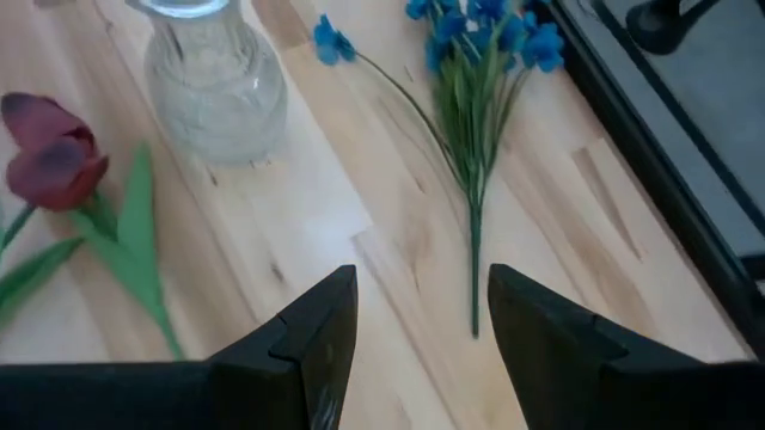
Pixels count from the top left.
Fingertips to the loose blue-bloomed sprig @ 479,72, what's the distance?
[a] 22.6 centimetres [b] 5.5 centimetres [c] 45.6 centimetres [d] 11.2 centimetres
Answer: [a] 22.6 centimetres
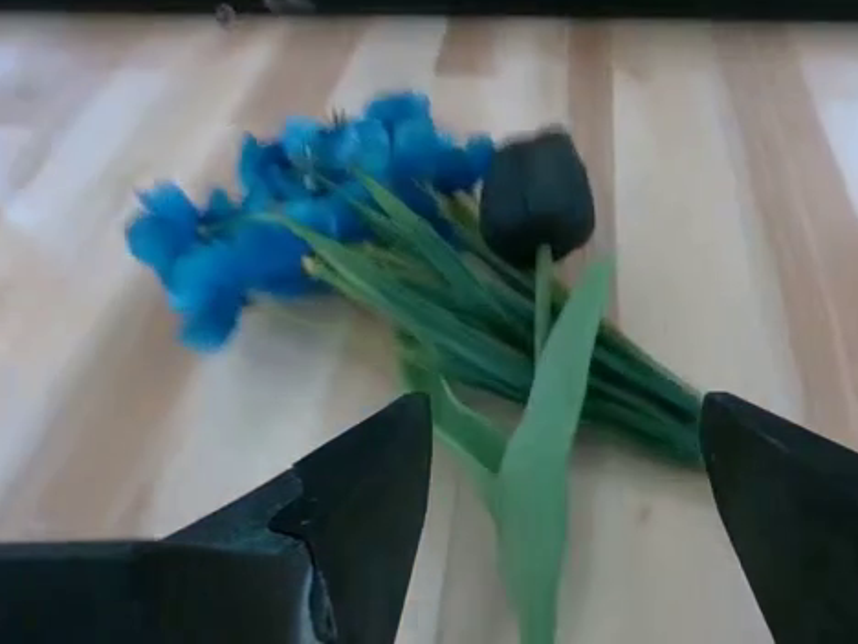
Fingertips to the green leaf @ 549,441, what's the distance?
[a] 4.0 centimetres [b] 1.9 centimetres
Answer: [a] 4.0 centimetres
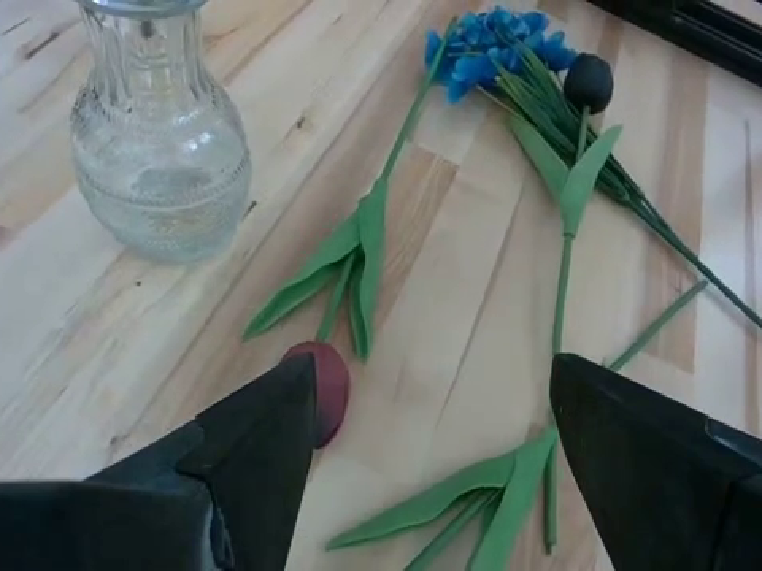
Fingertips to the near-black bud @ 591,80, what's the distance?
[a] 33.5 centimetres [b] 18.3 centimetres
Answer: [a] 33.5 centimetres
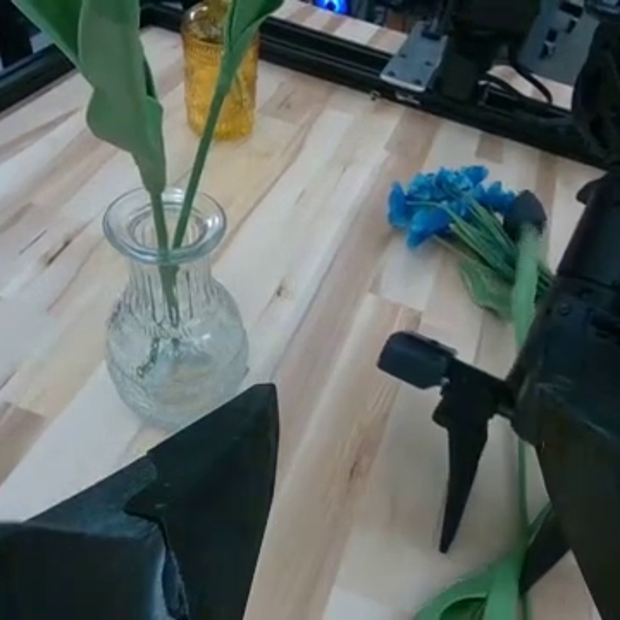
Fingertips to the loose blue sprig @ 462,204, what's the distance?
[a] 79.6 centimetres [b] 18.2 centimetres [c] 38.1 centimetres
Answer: [c] 38.1 centimetres
